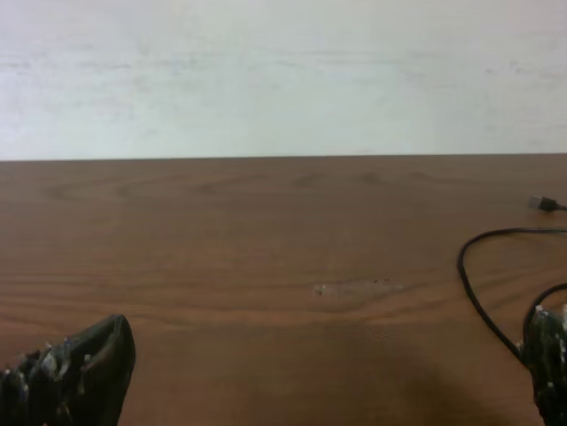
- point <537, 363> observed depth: 0.085 m.
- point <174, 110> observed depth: 0.592 m.
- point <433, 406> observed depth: 0.259 m.
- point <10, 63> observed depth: 0.568 m.
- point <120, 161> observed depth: 0.630 m.
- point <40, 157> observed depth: 0.639 m.
